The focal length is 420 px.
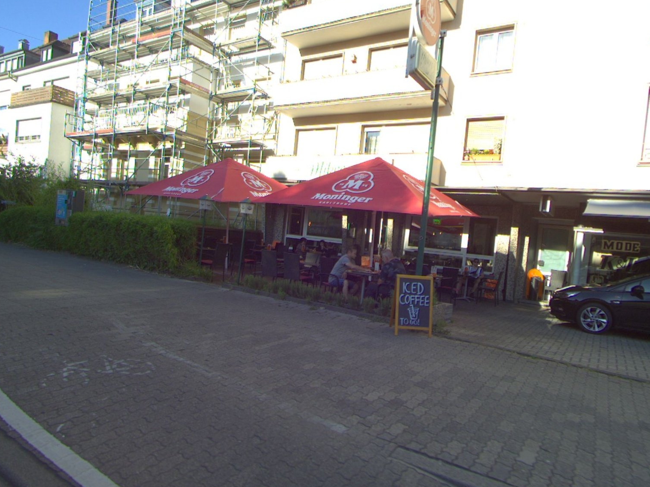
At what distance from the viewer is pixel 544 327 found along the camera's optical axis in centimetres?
888

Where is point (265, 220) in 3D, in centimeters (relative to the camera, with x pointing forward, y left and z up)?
(1768, 241, 89)

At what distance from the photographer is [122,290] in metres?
7.90

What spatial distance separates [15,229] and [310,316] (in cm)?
1253

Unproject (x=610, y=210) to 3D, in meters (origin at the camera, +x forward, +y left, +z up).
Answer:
(8.52, -5.93, 0.66)

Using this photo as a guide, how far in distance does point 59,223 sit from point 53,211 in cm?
90

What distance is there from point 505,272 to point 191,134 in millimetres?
14435

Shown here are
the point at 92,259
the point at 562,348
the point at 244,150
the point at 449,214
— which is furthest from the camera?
the point at 244,150

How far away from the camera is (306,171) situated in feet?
45.0

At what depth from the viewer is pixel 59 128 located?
88.8 feet

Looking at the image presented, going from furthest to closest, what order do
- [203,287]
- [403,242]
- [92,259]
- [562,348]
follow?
[403,242], [92,259], [203,287], [562,348]

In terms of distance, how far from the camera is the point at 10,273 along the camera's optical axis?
8.79 meters

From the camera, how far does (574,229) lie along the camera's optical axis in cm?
1248

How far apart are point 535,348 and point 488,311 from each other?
4.09 m

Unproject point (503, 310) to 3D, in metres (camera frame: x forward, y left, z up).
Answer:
(10.98, -4.75, -1.70)

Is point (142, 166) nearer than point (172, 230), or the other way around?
point (172, 230)

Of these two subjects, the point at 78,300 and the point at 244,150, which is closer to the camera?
the point at 78,300

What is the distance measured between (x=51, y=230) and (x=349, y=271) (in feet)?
32.2

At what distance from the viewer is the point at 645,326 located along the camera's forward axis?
790cm

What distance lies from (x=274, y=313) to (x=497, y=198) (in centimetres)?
887

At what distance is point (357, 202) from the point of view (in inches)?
319

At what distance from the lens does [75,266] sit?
10700 millimetres

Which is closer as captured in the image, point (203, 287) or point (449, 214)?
point (449, 214)
